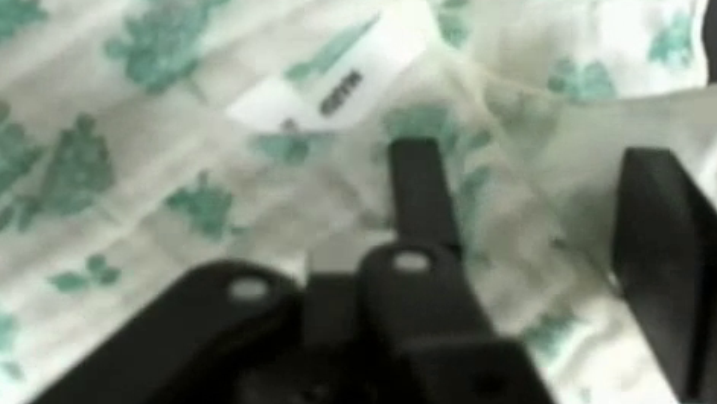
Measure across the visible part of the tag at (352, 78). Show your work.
Real span ≈ 2.8 cm
Opposite edges: (260, 132), (430, 34)
Span in the image = √((430 − 260)² + (132 − 34)²) = 196 px
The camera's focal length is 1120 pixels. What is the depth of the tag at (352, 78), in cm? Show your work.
Distance = focal length × real span / span in the image = 1120 × 2.8 / 196 = 16.0 cm
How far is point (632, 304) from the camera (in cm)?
16.1
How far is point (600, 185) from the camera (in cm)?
16.5
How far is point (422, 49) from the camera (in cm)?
15.9
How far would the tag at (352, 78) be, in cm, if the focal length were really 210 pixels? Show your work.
Distance = focal length × real span / span in the image = 210 × 2.8 / 196 = 3.0 cm
